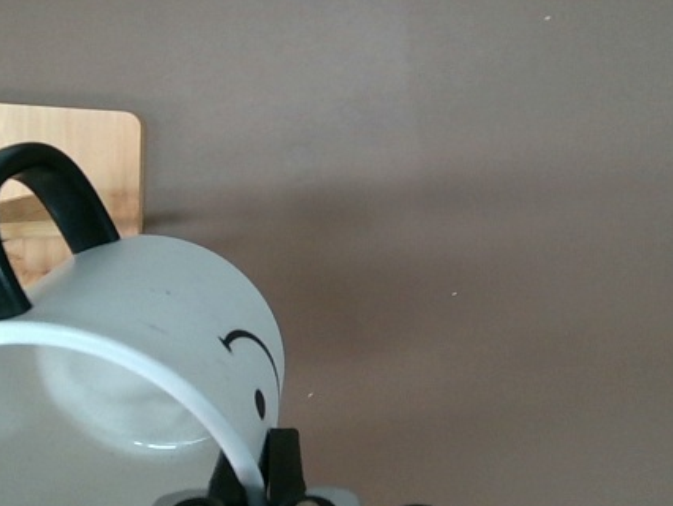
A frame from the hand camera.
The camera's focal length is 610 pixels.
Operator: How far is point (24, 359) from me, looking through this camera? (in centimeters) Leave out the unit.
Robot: 18.6
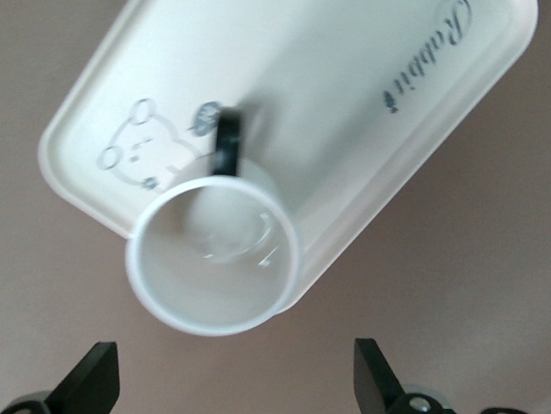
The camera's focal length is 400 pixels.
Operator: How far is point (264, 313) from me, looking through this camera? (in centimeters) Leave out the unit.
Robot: 23.5
